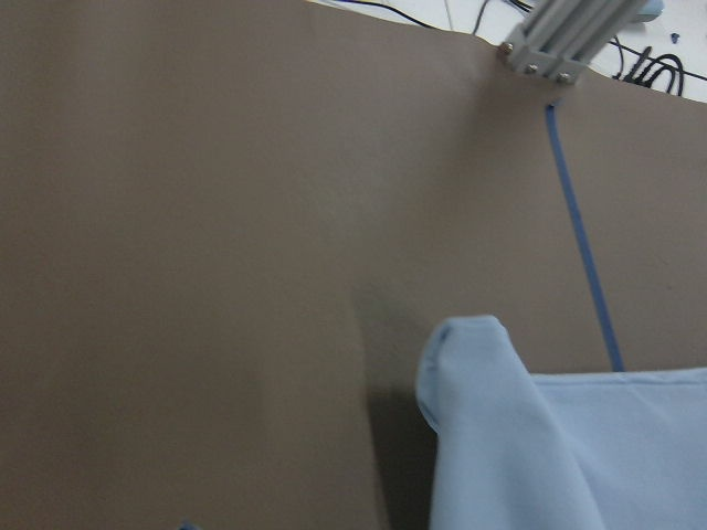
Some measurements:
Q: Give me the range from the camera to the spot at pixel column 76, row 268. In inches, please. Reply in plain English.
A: Roughly 9.3 in.
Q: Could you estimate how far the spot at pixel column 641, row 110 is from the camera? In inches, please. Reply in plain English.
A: The spot at pixel column 641, row 110 sits about 18.8 in away.
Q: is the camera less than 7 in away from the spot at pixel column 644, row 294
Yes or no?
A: no
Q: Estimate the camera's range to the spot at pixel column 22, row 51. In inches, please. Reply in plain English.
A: It's 10.6 in away.
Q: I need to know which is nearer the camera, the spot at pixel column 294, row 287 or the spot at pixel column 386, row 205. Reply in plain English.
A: The closer one is the spot at pixel column 294, row 287.
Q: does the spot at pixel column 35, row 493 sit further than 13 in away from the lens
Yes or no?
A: no
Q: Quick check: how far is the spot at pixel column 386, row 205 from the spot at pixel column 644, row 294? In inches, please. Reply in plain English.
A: I get 8.3 in.
